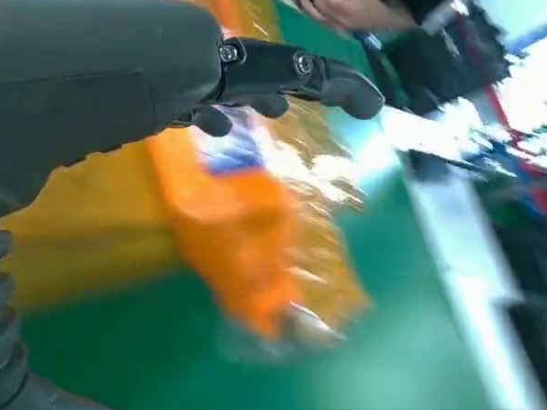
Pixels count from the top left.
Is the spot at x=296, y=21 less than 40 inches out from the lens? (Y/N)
Y.

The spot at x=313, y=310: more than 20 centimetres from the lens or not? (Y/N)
Y.

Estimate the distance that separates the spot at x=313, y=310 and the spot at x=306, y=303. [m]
Around 0.012 metres.

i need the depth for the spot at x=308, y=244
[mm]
The spot at x=308, y=244 sits about 396 millimetres away.

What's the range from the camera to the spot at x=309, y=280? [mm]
374 millimetres from the camera.

